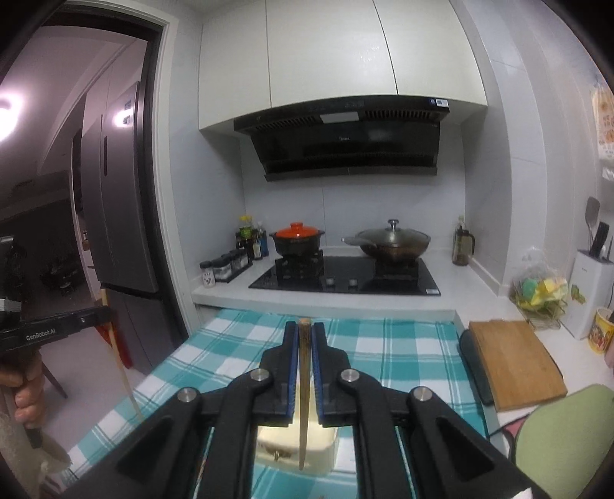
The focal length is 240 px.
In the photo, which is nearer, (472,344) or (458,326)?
(472,344)

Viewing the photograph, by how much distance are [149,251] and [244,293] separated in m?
0.453

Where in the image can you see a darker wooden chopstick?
(304, 402)

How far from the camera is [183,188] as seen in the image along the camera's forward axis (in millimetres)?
861

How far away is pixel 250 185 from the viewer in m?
1.314

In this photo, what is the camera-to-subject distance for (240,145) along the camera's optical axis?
4.092ft

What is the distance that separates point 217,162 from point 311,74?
2.081 feet

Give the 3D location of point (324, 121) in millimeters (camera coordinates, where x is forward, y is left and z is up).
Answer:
(872, -92, 619)

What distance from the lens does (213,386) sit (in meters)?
0.508

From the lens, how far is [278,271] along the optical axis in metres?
1.030

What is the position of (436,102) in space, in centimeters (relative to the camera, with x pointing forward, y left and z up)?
(60.8, -49.1, 60.0)

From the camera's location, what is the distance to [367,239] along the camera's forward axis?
86.7cm

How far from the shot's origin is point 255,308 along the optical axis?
0.853m

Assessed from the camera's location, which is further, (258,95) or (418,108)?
(258,95)

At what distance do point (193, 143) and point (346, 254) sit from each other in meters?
0.952

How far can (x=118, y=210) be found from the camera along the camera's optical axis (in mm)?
883

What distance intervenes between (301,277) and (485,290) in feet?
2.520

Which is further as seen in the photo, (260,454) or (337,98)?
(337,98)
